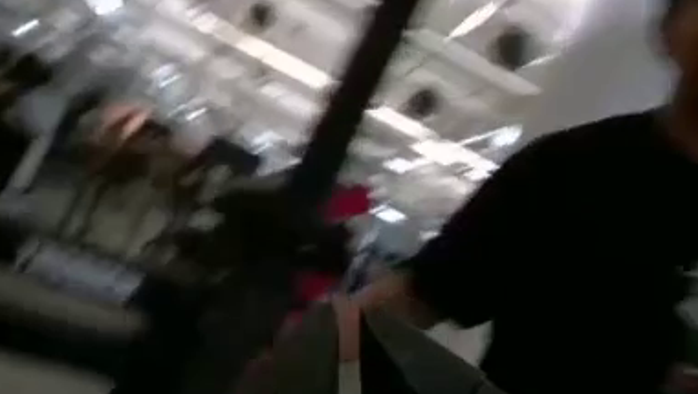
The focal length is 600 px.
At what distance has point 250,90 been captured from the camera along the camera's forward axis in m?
4.627

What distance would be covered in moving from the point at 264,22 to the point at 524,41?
1898mm

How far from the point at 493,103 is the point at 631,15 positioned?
120.6 centimetres

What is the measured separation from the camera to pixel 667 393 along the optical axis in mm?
561

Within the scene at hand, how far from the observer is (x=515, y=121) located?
4.275m

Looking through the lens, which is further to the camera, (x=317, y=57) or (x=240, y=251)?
(x=317, y=57)

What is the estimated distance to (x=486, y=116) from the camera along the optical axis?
4.287 m

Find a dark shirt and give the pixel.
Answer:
[669, 294]

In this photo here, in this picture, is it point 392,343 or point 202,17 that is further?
point 202,17

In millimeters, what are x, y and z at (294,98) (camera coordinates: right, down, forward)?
(-430, -750, 4587)

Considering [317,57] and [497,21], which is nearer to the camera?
[497,21]

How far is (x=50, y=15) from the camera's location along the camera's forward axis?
14.251 feet

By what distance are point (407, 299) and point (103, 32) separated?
177.90 inches

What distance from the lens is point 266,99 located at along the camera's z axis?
4.617 m

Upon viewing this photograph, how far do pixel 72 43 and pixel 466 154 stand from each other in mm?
3053

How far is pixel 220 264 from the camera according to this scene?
26.2 centimetres

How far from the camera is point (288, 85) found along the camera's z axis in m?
4.581

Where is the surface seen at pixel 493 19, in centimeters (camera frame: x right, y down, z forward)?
(86.8, -107.6, 376.9)
